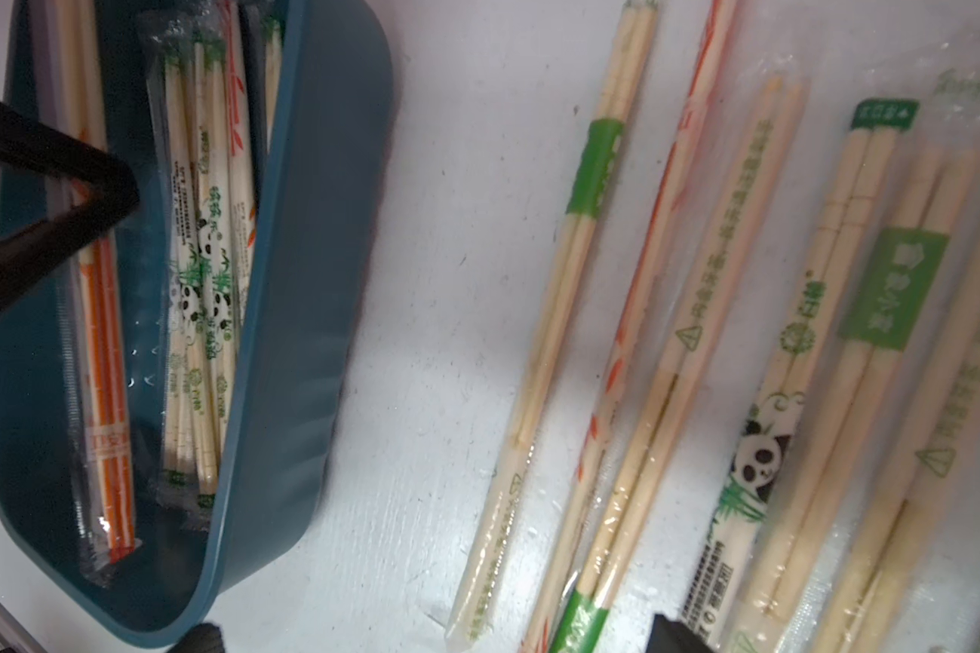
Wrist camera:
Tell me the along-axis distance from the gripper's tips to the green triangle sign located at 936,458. Approximately 40 millimetres.
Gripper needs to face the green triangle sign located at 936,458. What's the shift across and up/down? Right: 120 millimetres, up: 13 millimetres.
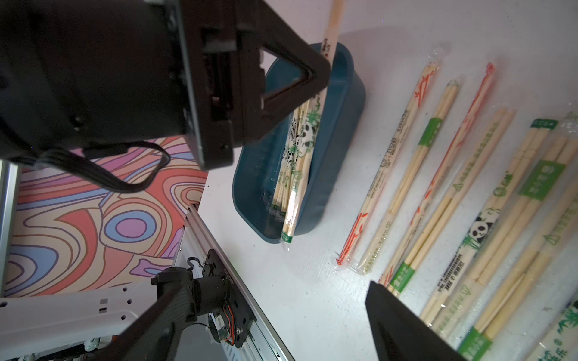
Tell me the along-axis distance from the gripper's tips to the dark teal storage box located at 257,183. Approximately 280 millimetres.
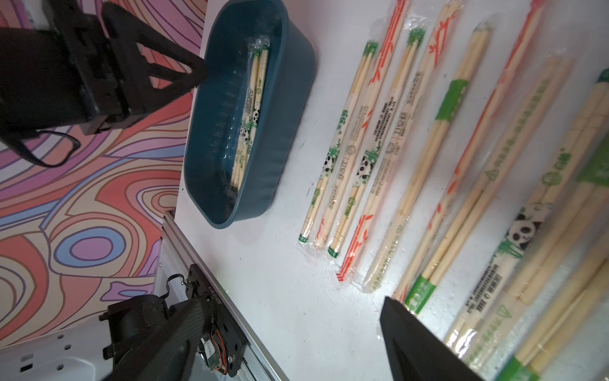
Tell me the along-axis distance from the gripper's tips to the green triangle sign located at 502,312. Approximately 29 millimetres.
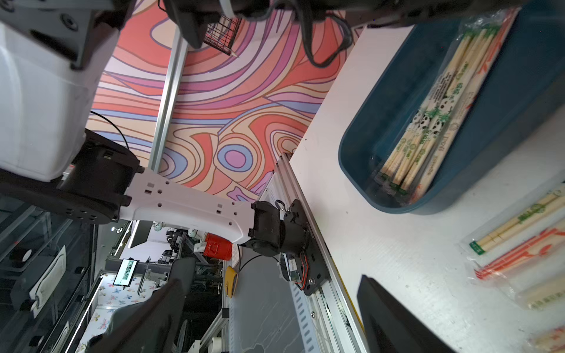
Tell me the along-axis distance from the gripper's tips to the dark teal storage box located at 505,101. Approximately 162 millimetres.
